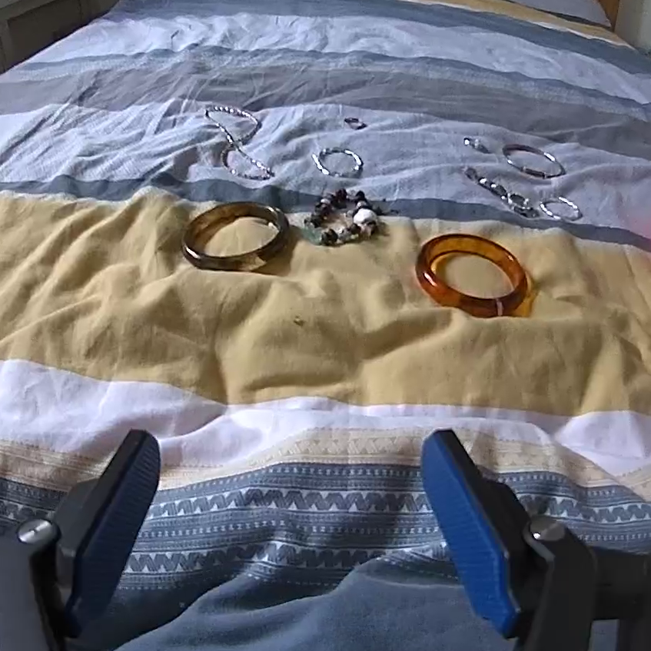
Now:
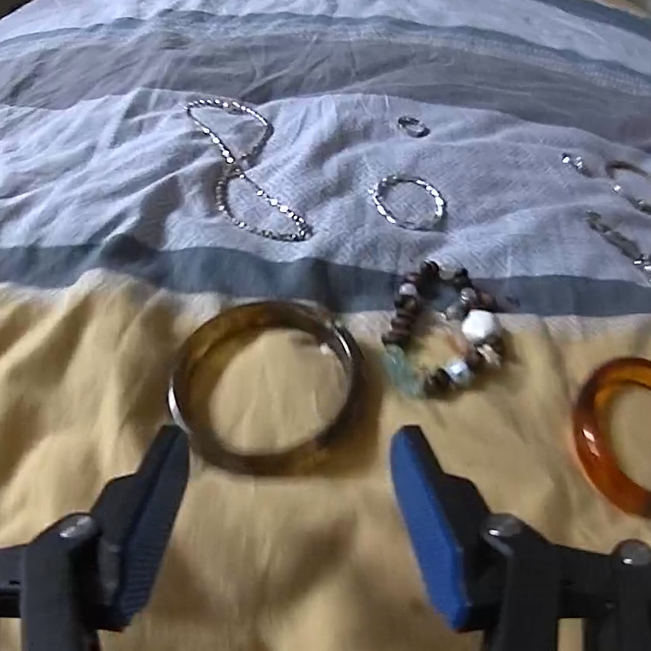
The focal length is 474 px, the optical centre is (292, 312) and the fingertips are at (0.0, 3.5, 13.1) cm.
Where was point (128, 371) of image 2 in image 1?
[162, 230]
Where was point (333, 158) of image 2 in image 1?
[295, 139]
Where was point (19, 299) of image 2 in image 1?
[98, 204]
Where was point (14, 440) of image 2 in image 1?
[89, 267]
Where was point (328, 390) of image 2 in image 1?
[267, 237]
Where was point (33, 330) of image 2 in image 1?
[106, 218]
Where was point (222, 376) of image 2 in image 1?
[213, 236]
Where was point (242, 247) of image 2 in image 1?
[232, 180]
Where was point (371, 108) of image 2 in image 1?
[328, 112]
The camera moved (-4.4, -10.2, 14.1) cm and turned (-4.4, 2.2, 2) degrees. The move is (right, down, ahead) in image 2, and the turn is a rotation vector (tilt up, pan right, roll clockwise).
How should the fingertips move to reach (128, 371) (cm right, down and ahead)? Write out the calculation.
Match in image 1: (162, 230)
Lens distortion: small
Without the rotation = (162, 230) rotated by (4.4, -2.2, -2) degrees = (136, 196)
Parallax in y = 196 - 371 = -175 px
Pixels from centre = 196 - 312 = -116 px
Depth = (focal length * move down - pixels from centre * move ahead) / parallax = (474 * (-10.2) - (-116) * 14.1) / (-175) = (-4834.8 - (-1635.6)) / (-175) = -3199.2 / (-175) = 18.3 cm
Right of the camera ~ -6.6 cm
Down from the camera ~ 2.4 cm
Offset = (right, down, depth) - fingertips = (-6.6, 2.4, 18.3) - (0.0, 3.5, 13.1) = (-6.6, -1.1, 5.2) cm
Would the fingertips close on that exact spot? no
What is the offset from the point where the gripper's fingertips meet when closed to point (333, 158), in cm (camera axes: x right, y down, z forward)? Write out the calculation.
Match in image 1: (295, 139)
Lens distortion: small
Without the rotation = (295, 139) rotated by (4.4, -2.2, -2) degrees = (270, 97)
Parallax in x = 270 - 333 = -63 px
Pixels from centre = 270 - 292 = -22 px
Depth = (focal length * move right - pixels from centre * move ahead) / parallax = (474 * (-4.4) - (-22) * 14.1) / (-63) = (-2085.6 - (-310.2)) / (-63) = -1775.4 / (-63) = 28.2 cm
Right of the camera ~ 2.6 cm
Down from the camera ~ -9.5 cm
Offset = (right, down, depth) - fingertips = (2.6, -9.5, 28.2) - (0.0, 3.5, 13.1) = (2.6, -13.0, 15.1) cm
Would the fingertips close on that exact spot? no
